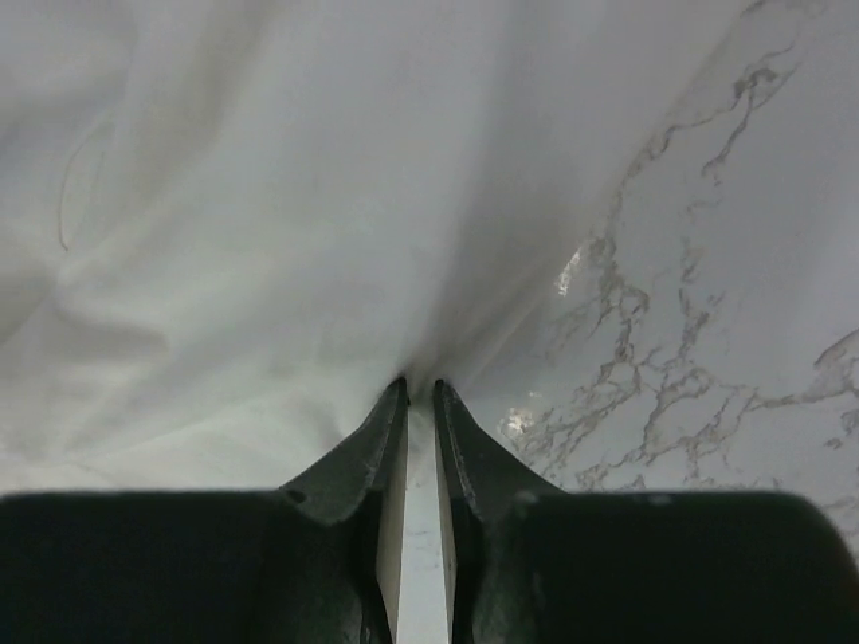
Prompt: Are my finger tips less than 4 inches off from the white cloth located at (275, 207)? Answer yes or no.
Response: Yes

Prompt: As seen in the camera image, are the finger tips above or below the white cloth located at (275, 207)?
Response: Below

